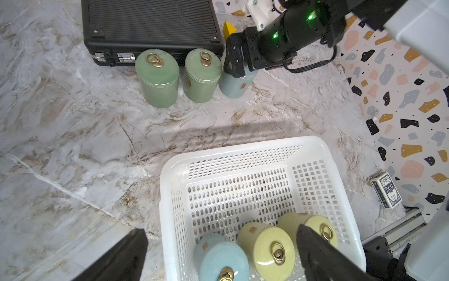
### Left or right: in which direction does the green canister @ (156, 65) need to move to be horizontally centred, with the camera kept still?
Right.

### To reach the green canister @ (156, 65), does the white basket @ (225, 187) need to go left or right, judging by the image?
Left.

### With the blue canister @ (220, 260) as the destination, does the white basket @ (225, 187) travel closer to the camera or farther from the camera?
Closer.

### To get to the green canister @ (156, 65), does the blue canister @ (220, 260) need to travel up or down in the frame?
Up.

